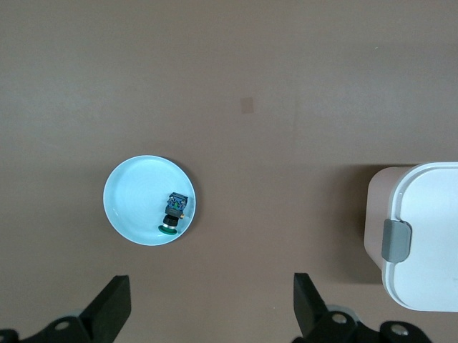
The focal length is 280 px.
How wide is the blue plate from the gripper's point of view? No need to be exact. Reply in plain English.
Edge to edge, the blue plate spans 0.18 meters.

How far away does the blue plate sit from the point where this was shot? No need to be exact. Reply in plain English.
The depth of the blue plate is 0.56 meters.

